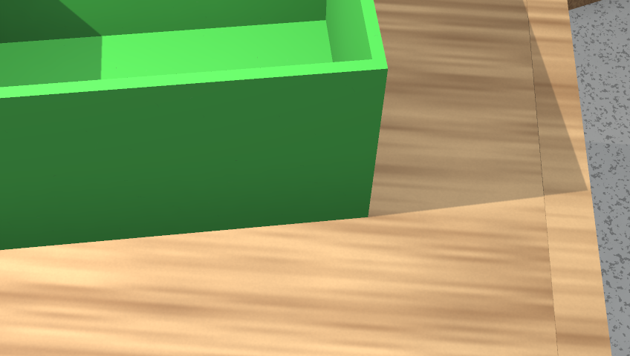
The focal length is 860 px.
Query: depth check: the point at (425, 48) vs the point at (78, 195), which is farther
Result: The point at (425, 48)
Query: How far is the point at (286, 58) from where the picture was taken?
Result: About 309 millimeters
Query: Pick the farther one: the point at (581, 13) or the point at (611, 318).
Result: The point at (581, 13)
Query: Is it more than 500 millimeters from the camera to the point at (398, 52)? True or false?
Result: False
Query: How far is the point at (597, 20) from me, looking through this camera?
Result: About 1678 millimeters
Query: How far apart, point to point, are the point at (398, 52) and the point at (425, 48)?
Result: About 10 millimeters
